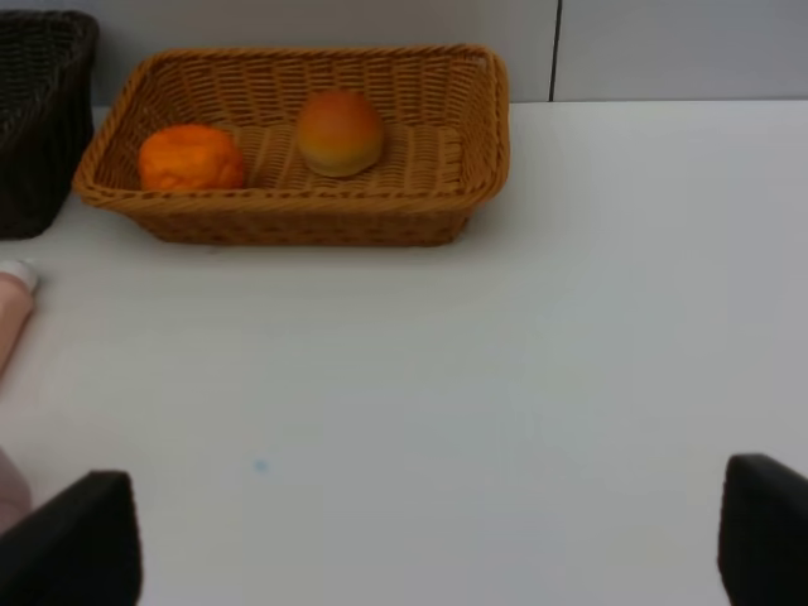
How long does the tan basket at x=304, y=221 measure from end to end? A rough figure will do. Don't use digits.
=> Two hundred ninety-one millimetres.
Please tell me the depth of the tan basket at x=304, y=221 as seen from the camera. A rough figure will do. Don't use digits.
=> Five hundred thirteen millimetres.
